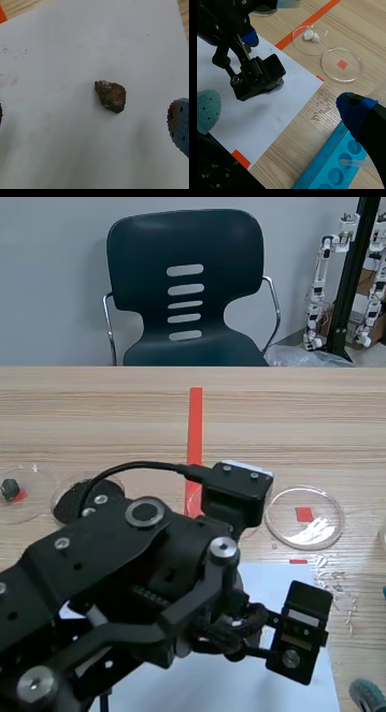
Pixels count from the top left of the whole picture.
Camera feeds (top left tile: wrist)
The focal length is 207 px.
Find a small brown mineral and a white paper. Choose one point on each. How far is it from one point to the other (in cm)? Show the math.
Small brown mineral: pixel (110, 95), depth: about 13.9 cm
White paper: pixel (55, 152), depth: about 16.7 cm
Difference in the image plane: about 5.8 cm
Depth difference = 16.7 - 13.9 = 2.8 cm
Distance = sqrt(difference in the image plane^2 + depth difference^2) = sqrt(5.8^2 + 2.8^2) = 6.4 cm
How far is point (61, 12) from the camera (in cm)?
14.4
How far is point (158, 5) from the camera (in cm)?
14.6
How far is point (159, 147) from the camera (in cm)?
17.1
